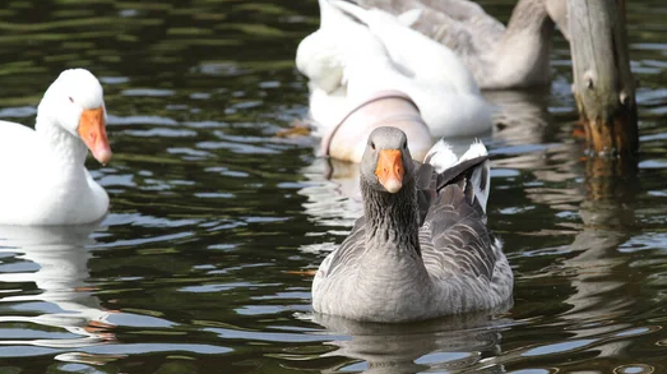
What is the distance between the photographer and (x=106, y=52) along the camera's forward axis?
14.2 metres

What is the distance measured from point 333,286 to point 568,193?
3.15 m

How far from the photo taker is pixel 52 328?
7464 millimetres

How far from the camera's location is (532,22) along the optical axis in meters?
13.8

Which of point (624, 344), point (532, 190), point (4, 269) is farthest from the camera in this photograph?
point (532, 190)

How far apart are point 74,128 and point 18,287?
66.4 inches

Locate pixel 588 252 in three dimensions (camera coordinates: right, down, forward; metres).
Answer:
(1.47, 0.37, 8.73)

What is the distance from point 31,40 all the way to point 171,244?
6.11 metres

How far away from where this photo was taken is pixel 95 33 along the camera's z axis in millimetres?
14859

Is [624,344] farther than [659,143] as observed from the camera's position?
No

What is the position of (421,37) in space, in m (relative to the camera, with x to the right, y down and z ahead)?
(0.74, -1.26, 12.78)

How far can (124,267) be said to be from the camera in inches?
343

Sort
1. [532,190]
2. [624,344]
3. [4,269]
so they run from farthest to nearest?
[532,190] → [4,269] → [624,344]

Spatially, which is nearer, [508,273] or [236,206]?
[508,273]

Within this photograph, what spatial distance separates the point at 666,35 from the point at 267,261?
762 centimetres

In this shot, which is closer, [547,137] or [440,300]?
[440,300]

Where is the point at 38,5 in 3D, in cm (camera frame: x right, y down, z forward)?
(-310, -190, 1587)

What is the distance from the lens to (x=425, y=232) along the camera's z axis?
8.41m

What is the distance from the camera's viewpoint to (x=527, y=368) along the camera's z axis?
663cm

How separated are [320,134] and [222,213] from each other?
2.65 meters

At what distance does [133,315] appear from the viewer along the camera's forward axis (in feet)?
24.9

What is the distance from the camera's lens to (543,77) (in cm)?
1407

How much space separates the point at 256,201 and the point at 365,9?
4.12m
